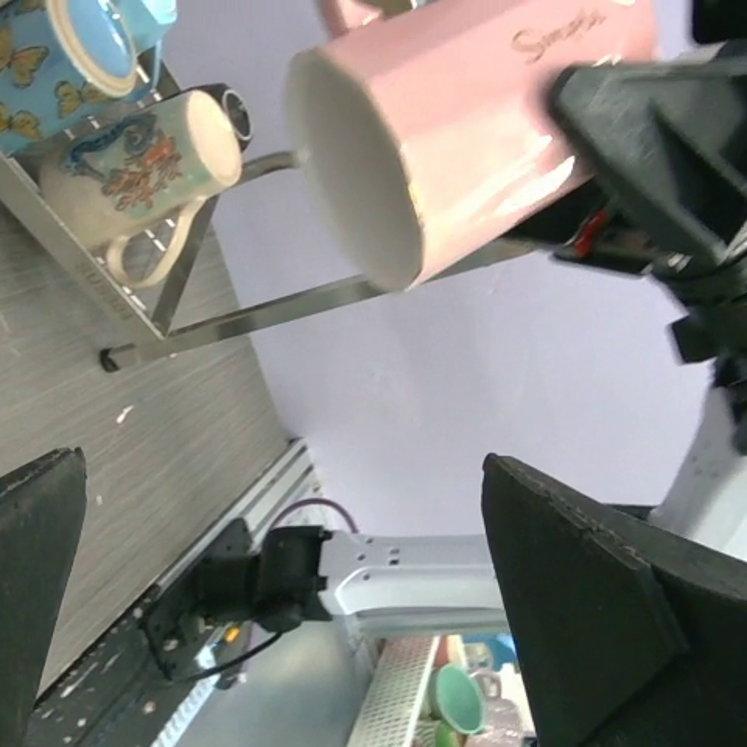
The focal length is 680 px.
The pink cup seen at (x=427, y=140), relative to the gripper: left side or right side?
Right
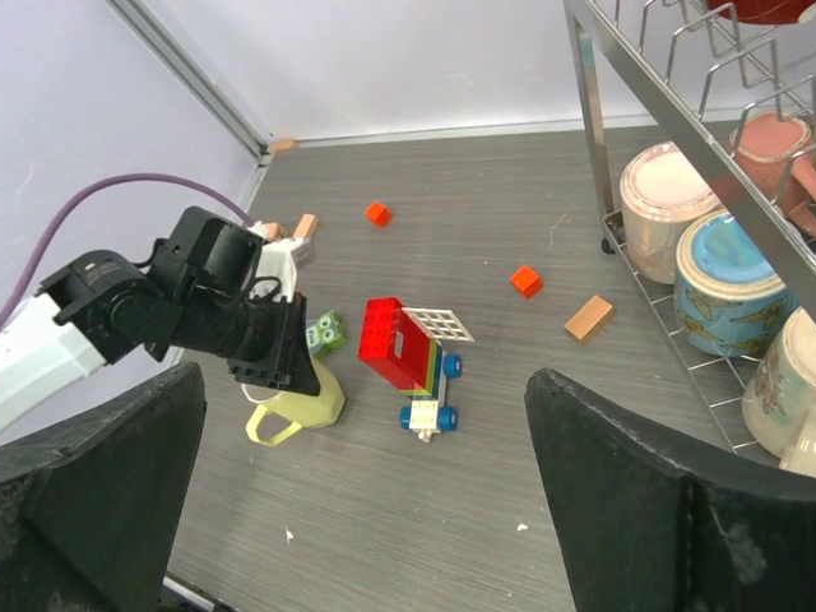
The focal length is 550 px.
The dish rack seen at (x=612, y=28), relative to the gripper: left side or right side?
Right
